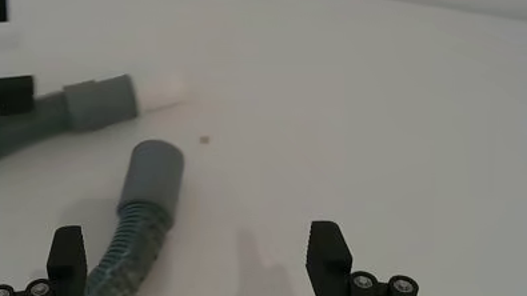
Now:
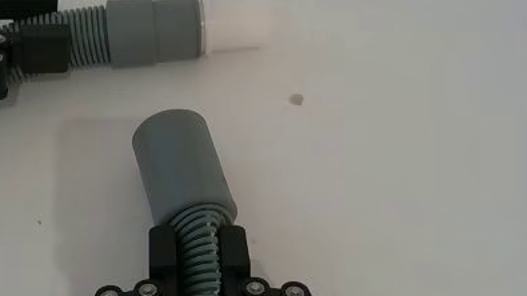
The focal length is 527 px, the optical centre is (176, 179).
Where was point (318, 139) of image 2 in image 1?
[216, 165]
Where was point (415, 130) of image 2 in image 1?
[285, 160]
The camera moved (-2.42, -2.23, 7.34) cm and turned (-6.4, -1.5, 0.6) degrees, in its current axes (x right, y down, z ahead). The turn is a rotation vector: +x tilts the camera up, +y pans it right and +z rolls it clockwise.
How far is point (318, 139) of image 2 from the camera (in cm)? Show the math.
Same point in image 1: (216, 165)
Lens distortion: small
Without the rotation = (216, 165) rotated by (6.4, 1.5, -0.6) degrees = (230, 105)
Parallax in x = 230 − 318 = -88 px
Pixels from centre = 230 − 176 = 54 px
Depth = (focal length × move right − pixels from centre × move ahead) / parallax = (527 × (-2.42) − 54 × 7.34) / (-88) = (-1275.34 − 396.36) / (-88) = -1671.7 / (-88) = 19.0 cm
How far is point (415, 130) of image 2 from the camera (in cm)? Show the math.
Same point in image 1: (285, 160)
Lens distortion: small
Without the rotation = (285, 160) rotated by (6.4, 1.5, -0.6) degrees = (300, 99)
Parallax in x = 300 − 415 = -115 px
Pixels from centre = 300 − 176 = 124 px
Depth = (focal length × move right − pixels from centre × move ahead) / parallax = (527 × (-2.42) − 124 × 7.34) / (-115) = (-1275.34 − 910.16) / (-115) = -2185.5 / (-115) = 19.0 cm
